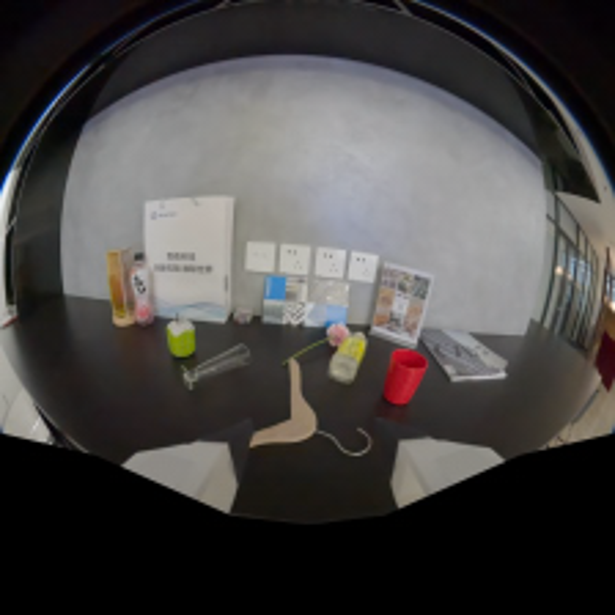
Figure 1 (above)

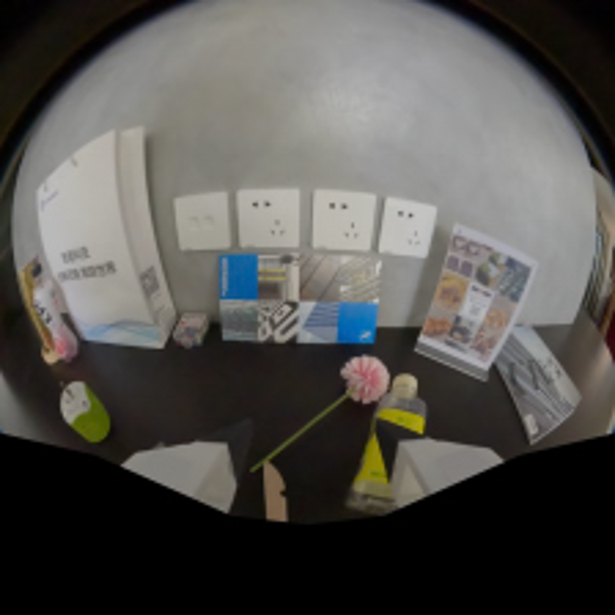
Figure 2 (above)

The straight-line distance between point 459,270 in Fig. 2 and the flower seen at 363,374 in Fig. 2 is 21 cm.
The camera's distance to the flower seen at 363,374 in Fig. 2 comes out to 28 cm.
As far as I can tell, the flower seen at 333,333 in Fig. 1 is 60 cm from the camera.
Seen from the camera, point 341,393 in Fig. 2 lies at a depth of 30 cm.
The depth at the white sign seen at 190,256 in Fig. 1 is 58 cm.
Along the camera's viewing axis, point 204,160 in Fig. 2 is 26 cm out.
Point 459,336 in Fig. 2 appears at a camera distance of 33 cm.
